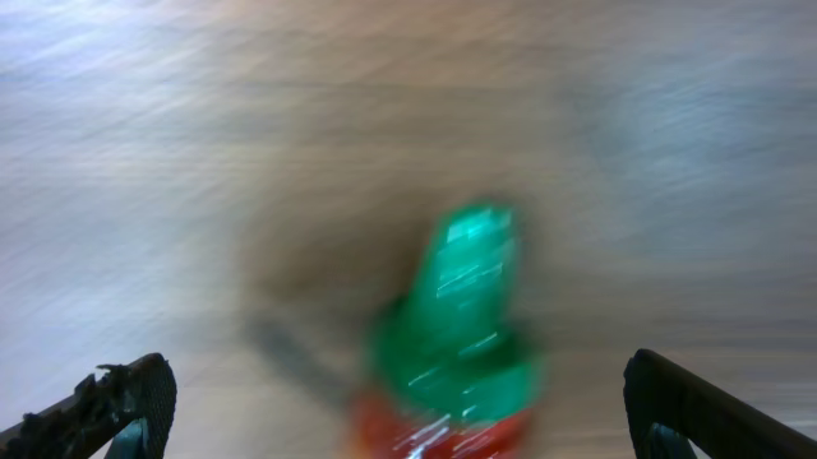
Forward distance along the gripper's pointing direction, fingertips to the green lid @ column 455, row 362? 12 mm.
left/right distance from the fingertips to the green lid 13 mm right.
